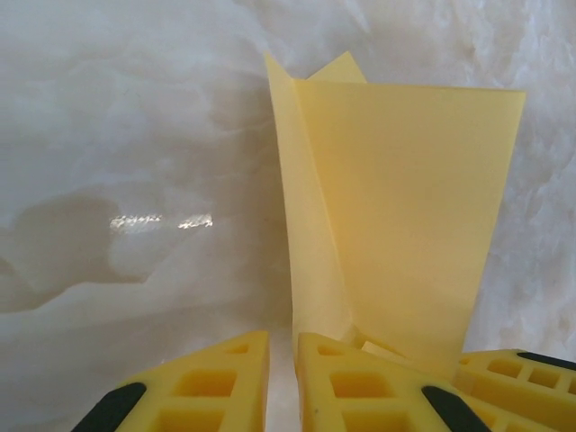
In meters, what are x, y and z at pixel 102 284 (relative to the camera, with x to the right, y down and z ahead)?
(-0.049, 0.018, 0.097)

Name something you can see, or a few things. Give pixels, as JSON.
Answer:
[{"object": "plane", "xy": [405, 206]}]

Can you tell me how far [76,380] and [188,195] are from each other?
2.31 inches

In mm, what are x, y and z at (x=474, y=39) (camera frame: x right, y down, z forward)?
(109, -102, 198)

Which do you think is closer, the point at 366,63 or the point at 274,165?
the point at 274,165

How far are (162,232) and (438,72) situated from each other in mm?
158

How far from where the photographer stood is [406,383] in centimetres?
6.4

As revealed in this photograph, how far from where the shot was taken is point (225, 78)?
4.58 inches

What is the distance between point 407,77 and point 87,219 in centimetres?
14.8

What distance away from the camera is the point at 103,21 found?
0.316ft

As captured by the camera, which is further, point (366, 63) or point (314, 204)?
point (366, 63)

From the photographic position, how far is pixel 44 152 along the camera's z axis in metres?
0.089

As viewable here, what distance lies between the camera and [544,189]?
246 mm

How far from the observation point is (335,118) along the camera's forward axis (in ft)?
0.377

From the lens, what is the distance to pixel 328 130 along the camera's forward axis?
0.389 ft

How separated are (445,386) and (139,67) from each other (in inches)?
4.30

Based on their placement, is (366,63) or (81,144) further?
(366,63)

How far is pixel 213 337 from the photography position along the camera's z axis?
0.375 feet
